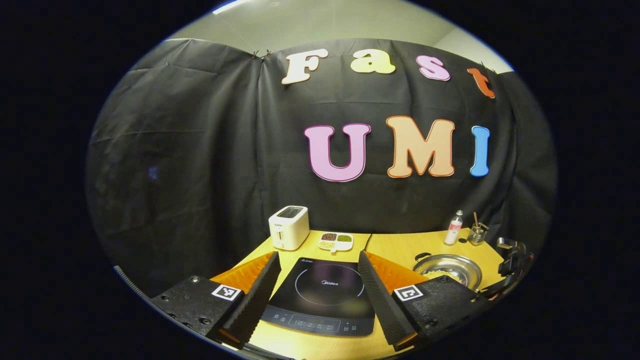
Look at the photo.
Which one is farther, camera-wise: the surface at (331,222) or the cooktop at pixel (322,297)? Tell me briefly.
The surface at (331,222), I'd say.
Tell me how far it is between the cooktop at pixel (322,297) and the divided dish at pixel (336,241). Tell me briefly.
Somewhere around 14.7 inches.
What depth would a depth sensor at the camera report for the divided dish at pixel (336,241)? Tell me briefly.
That's 26.7 inches.
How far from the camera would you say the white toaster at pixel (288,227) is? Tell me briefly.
It's roughly 23.7 inches from the lens.
